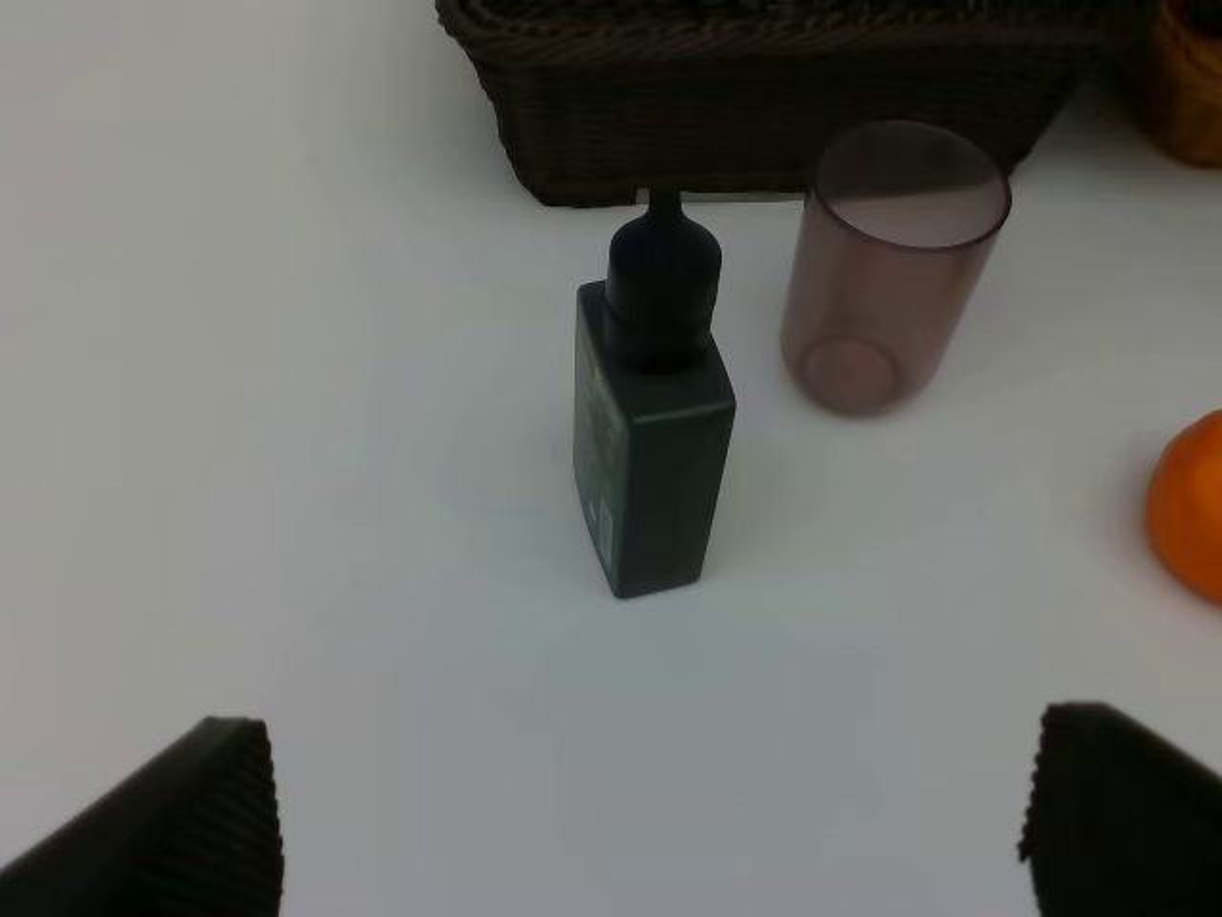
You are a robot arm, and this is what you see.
With the photo rotated by two full turns, is the cup to the right or left of the pump bottle located at (655, 430)?
Answer: right
In a mirrored copy of the camera image, which side of the pump bottle located at (655, 430) would the cup appear on: right or left?
Answer: left
